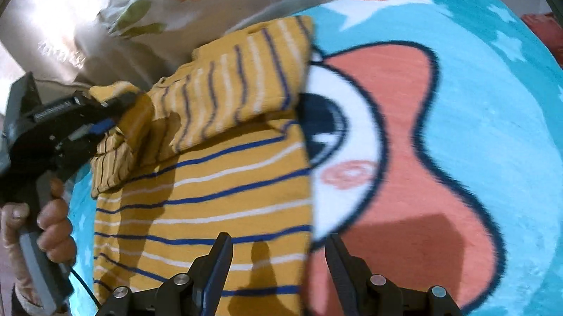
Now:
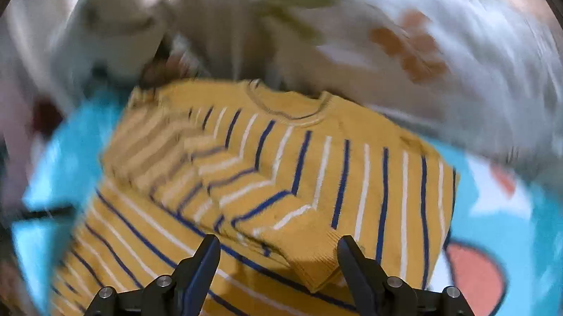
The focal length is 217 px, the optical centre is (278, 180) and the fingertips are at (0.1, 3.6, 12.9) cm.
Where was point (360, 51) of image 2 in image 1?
[184, 11]
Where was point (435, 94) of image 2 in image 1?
out of view
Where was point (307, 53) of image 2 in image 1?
[166, 37]
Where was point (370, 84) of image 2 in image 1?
[209, 22]
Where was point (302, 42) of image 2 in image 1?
[157, 34]
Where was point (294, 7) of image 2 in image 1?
[137, 22]
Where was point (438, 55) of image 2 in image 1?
out of view
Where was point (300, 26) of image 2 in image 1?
[149, 28]
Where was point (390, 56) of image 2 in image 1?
out of view
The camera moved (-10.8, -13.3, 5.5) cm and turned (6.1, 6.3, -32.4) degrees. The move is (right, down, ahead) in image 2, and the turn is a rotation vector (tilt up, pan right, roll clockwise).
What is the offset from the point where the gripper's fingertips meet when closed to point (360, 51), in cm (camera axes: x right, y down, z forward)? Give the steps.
Same point in image 1: (184, 11)
Lens distortion: too large to triangulate
Depth by eye ~ 20.0 cm
Right of the camera ~ 9.3 cm
Down from the camera ~ -14.6 cm
From the fingertips = (right, down, depth) - fingertips = (9.3, -14.6, 20.0) - (0.1, 3.6, 12.9) = (9.2, -18.2, 7.1) cm
Between the fingers? no
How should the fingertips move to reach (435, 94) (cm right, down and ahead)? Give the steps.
Same point in image 1: out of view, so can't triangulate
Depth by eye ~ 19.3 cm
Right of the camera ~ 18.8 cm
Down from the camera ~ -10.3 cm
From the fingertips = (right, down, depth) - fingertips = (18.8, -10.3, 19.3) - (0.1, 3.6, 12.9) = (18.7, -13.9, 6.4) cm
Between the fingers? no
